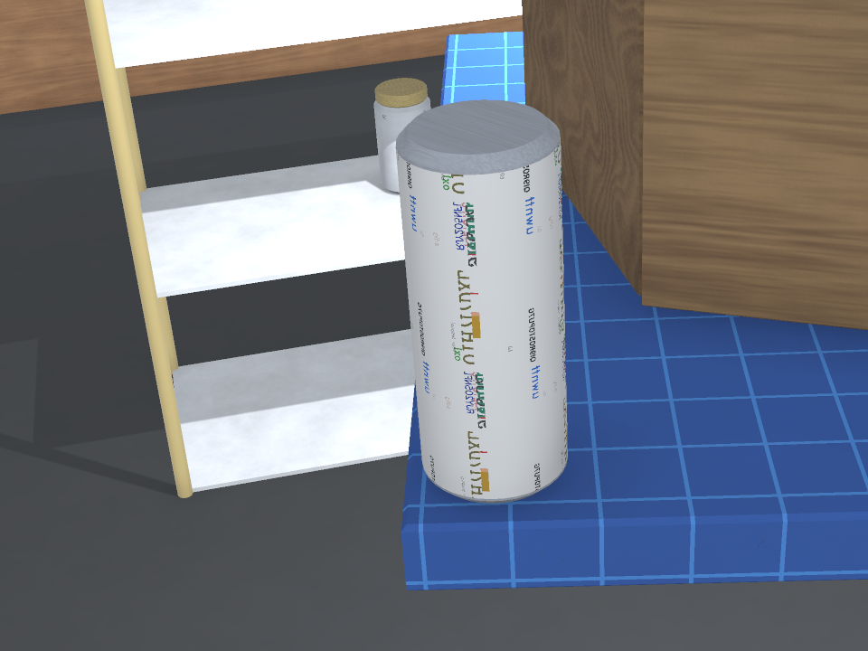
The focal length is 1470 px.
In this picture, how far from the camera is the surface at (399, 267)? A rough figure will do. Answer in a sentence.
The depth of the surface at (399, 267) is 223 centimetres.
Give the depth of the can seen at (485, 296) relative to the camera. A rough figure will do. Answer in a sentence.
The can seen at (485, 296) is at a depth of 47 centimetres.
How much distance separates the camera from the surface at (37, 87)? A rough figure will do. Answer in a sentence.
From the lens, the surface at (37, 87) is about 288 centimetres away.
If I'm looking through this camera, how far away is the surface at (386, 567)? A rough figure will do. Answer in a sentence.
Measured from the camera, the surface at (386, 567) is 162 centimetres away.
